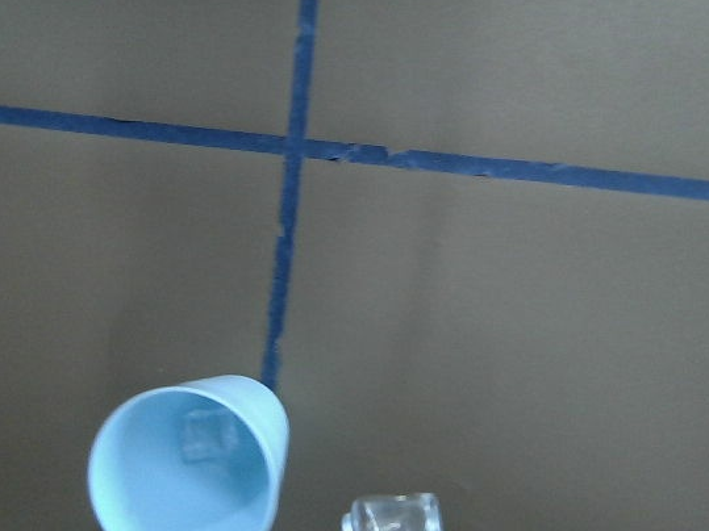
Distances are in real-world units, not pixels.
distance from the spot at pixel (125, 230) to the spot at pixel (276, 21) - 136 millimeters
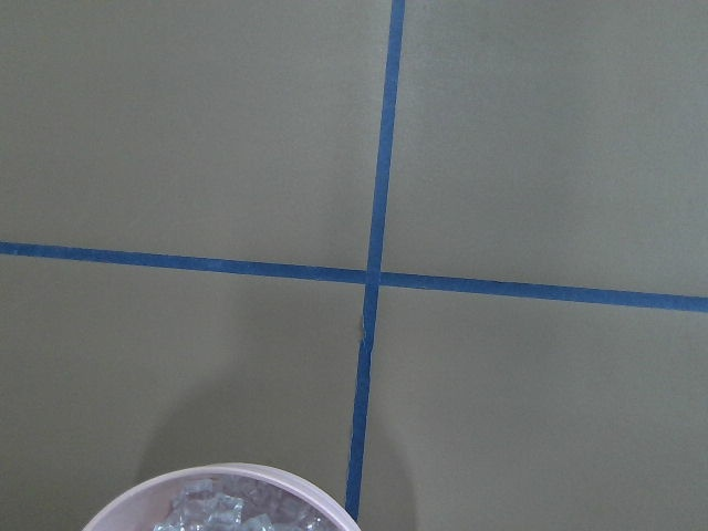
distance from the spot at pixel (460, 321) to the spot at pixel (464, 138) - 135 millimeters
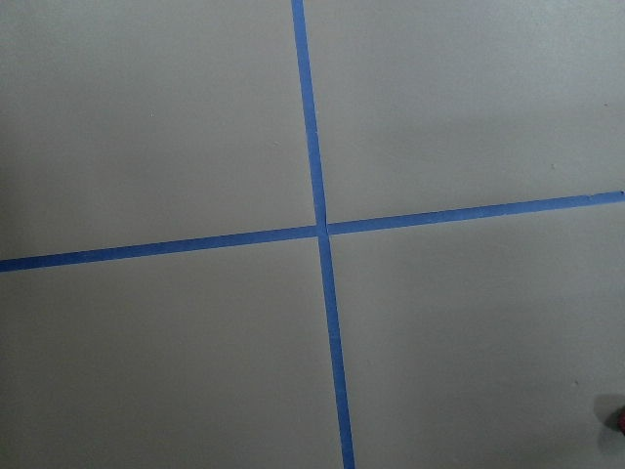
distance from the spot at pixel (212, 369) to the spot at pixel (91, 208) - 170 millimeters
